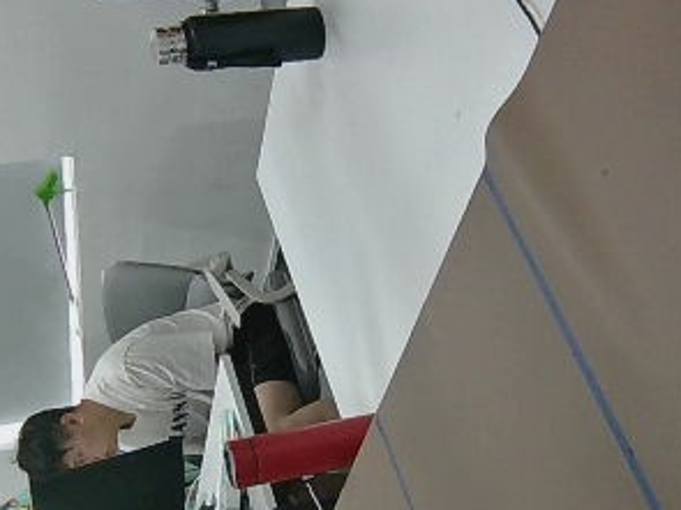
What's the depth to the spot at pixel (485, 208) in inches? A rough figure will do. Return JSON.

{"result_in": 34}

Which sits in front relative to the camera, the spot at pixel (594, 264) or the spot at pixel (326, 171)? Return JSON.

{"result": "spot at pixel (594, 264)"}

Please compute the straight-line distance between the spot at pixel (499, 91) and the spot at pixel (527, 351). Give it in inches. A rough figure will do. Return JSON.

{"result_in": 12}

